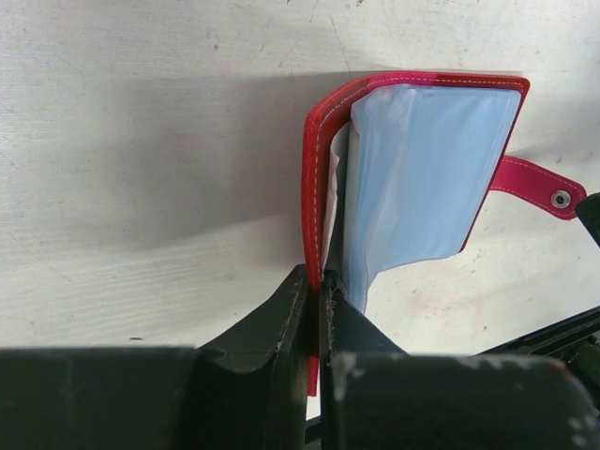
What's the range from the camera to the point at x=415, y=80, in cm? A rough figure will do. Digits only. 16
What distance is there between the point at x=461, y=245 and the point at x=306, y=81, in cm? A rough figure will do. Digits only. 14
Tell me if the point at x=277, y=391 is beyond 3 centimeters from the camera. yes
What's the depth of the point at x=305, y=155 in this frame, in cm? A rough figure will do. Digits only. 14
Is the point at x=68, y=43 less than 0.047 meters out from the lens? no
